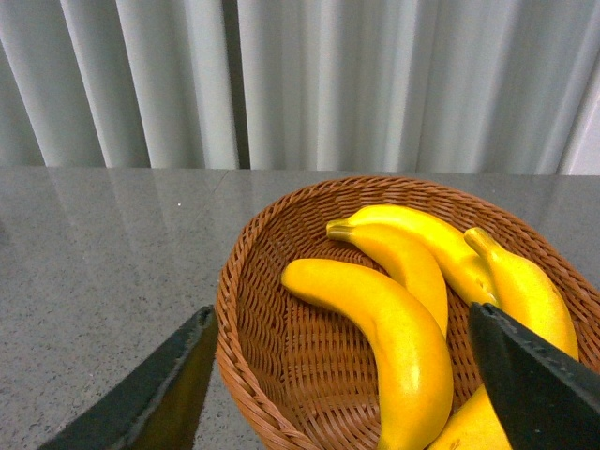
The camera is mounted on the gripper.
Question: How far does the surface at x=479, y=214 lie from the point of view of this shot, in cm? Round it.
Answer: Around 36 centimeters.

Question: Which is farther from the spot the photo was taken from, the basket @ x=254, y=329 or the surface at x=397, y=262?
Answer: It's the surface at x=397, y=262.

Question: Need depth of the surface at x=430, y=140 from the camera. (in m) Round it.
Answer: It's 0.63 meters away.

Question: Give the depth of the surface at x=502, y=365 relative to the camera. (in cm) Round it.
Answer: I'd estimate 9 centimeters.

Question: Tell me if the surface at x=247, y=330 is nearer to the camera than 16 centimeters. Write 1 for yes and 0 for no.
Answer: 0

